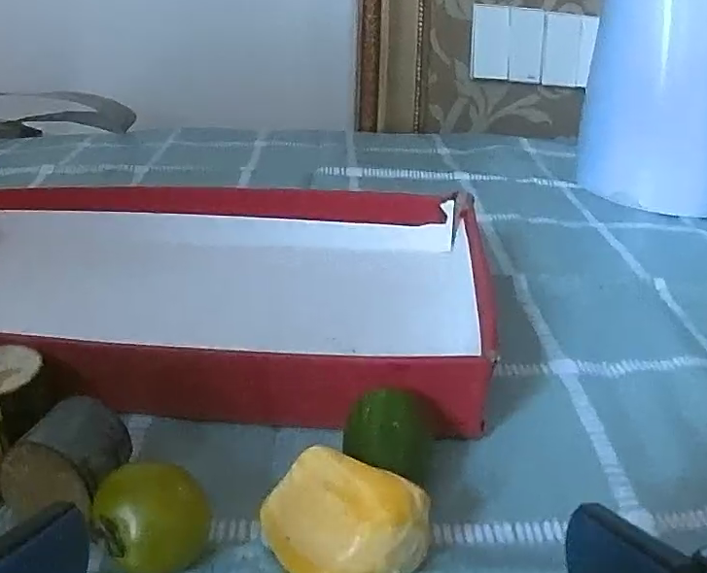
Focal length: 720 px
closer to camera: the pale blue kettle located at (689, 76) or the shallow red tray located at (155, 362)? the shallow red tray
How far would I have to move to get from the shallow red tray located at (155, 362) to the pale blue kettle located at (689, 76) in a straight line? In m, please. Roughly is fine. 0.48 metres
is the surface at (326, 510) nearer to camera compared to the surface at (258, 148) yep
If I'm looking through this camera, how far away is the surface at (321, 147)? In m, please. Roughly is fine. 0.70 metres
Has the surface at (223, 467) got more than 0.5 metres of space between it and the camera? nope
What depth does the camera see the surface at (280, 163) at? In m, please. Roughly is fine. 0.63 metres
What's the distance to the surface at (233, 567) from the camera position? In m, please. Roughly is fine. 0.20 metres
